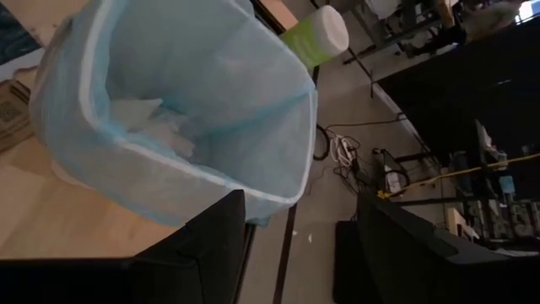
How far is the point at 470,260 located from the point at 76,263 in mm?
68

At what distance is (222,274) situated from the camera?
0.246 feet

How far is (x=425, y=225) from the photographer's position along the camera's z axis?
7.3 cm

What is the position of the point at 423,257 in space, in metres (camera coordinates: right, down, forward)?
(0.036, 0.024, 0.063)

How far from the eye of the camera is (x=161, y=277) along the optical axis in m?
0.043

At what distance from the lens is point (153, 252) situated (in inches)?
2.40

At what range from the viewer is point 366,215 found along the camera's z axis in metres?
0.093

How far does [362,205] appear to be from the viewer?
0.100 meters

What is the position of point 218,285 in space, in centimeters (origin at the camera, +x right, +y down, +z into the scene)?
(-1.4, 3.5, 7.2)

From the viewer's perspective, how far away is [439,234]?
67mm

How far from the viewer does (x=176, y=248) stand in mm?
62

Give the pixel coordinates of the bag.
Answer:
(152,118)
